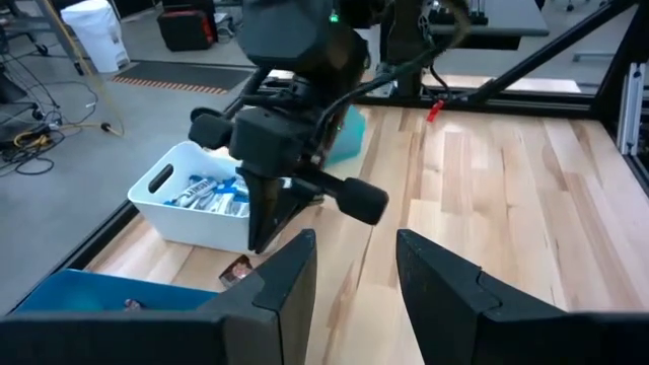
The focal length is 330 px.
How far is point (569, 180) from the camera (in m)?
0.489
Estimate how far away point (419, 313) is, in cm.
8.6
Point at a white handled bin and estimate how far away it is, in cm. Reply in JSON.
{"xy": [88, 15], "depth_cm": 308.7}
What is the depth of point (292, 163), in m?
0.231
